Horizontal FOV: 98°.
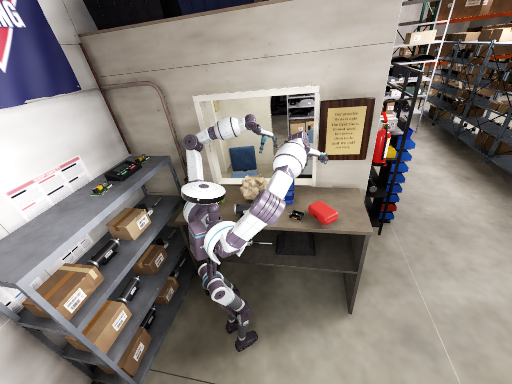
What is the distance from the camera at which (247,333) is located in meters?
2.089

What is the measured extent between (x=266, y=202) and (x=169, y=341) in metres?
2.106

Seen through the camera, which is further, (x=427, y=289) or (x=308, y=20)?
(x=427, y=289)

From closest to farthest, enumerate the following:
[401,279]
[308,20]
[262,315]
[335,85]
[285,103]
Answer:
[308,20], [335,85], [262,315], [401,279], [285,103]

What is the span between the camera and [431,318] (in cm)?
206.7

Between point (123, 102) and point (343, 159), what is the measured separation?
6.607ft

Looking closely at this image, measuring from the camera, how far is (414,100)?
2.045 meters

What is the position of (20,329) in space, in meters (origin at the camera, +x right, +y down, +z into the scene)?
(-1.527, 0.891, 1.447)

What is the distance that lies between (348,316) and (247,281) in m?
1.102

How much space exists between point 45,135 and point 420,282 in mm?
3585

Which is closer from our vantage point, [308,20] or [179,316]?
[308,20]

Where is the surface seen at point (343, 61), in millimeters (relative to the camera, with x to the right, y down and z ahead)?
(598, -892, 1526)

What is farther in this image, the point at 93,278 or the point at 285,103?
the point at 285,103

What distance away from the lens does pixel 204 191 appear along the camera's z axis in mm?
1206

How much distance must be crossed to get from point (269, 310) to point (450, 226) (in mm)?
2646

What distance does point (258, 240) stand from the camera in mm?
2248

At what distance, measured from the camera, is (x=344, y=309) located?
2221 mm

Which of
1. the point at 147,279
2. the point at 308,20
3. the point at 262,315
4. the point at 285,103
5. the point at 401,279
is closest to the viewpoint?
the point at 308,20

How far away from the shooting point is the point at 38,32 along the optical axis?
1491 millimetres

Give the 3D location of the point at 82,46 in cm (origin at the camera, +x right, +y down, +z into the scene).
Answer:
(-138.3, -116.0, 177.9)

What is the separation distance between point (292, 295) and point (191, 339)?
1.088m

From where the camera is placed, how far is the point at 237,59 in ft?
5.400

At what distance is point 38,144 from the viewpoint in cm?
152.5
